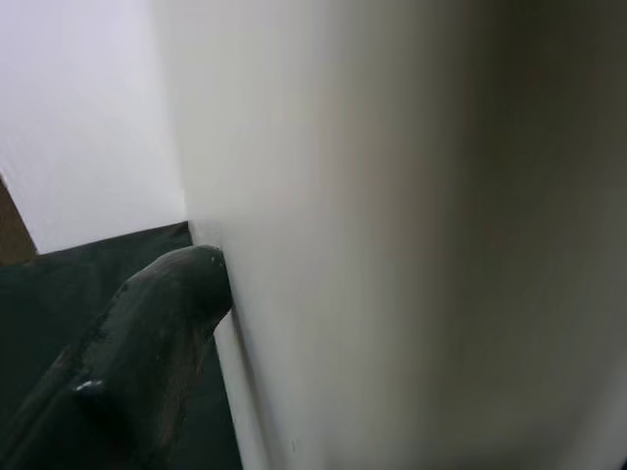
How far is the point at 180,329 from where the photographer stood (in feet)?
0.221

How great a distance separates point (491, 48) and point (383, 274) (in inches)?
0.85

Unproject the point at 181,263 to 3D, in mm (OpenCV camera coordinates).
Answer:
(-26, 6, 77)

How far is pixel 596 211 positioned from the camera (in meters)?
0.038

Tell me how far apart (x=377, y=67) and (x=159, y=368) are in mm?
53

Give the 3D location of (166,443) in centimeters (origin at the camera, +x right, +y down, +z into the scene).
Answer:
(-2.4, 3.3, 6.3)

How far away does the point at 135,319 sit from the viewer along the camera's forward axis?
61mm

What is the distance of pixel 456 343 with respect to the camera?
42 mm

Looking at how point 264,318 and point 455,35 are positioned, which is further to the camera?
point 264,318

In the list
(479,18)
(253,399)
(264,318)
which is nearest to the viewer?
(479,18)

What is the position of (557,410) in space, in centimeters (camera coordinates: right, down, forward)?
(3.5, 2.6, 5.8)

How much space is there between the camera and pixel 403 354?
0.046 metres

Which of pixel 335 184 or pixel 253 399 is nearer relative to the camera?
pixel 335 184

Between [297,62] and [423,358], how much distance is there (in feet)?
0.111

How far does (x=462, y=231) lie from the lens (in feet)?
0.118

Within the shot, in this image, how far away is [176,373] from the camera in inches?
2.57

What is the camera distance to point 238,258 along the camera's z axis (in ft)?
0.263

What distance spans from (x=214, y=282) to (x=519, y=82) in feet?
0.211

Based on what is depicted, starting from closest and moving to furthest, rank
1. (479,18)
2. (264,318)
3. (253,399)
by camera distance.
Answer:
(479,18), (264,318), (253,399)

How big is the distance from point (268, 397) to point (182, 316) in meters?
0.030

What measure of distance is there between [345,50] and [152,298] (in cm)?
5.0

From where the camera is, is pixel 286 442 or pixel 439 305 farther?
pixel 286 442

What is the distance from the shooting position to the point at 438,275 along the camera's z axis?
3.9 centimetres
